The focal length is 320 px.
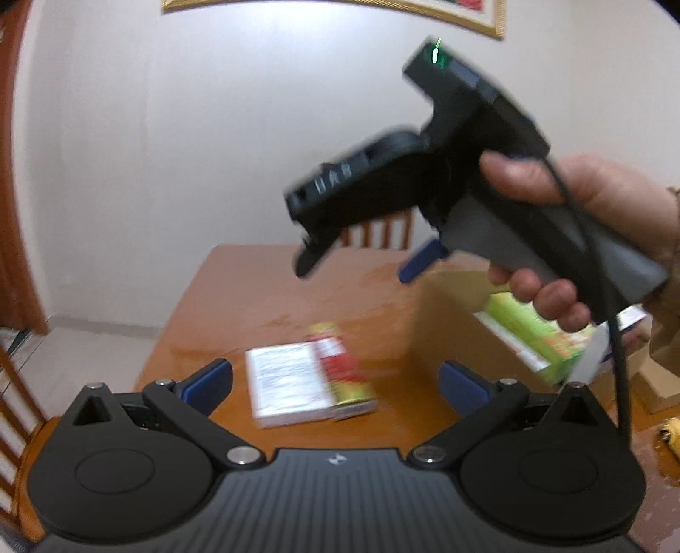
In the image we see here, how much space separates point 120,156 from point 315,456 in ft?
4.790

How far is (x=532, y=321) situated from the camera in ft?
1.209

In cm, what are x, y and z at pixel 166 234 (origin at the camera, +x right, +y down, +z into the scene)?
(-74.1, -21.8, 122.2)

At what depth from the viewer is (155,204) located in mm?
1158

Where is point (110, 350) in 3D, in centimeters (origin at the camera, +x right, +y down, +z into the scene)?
(-113.9, 32.4, 126.9)

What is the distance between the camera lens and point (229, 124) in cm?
106.3

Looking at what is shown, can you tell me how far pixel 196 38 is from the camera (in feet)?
2.835

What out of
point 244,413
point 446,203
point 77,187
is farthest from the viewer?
point 77,187

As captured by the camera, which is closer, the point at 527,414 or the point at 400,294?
the point at 527,414

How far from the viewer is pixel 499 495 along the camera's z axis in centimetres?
4.4

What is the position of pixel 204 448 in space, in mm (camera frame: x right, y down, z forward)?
(-31, 38, 62)

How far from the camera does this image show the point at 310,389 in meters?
0.314

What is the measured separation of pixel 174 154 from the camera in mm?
1079

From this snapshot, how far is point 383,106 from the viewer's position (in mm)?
1103

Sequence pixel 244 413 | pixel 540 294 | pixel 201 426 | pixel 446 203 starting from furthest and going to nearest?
pixel 244 413
pixel 446 203
pixel 540 294
pixel 201 426

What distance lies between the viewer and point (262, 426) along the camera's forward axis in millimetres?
280

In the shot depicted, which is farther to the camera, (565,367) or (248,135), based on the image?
(248,135)

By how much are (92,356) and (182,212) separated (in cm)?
87.0

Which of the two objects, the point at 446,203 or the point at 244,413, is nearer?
the point at 446,203

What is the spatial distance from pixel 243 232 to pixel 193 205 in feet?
0.803

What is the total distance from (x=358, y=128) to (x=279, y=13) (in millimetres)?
585

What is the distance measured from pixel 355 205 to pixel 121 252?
56.25 inches

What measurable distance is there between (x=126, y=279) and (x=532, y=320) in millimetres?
1571
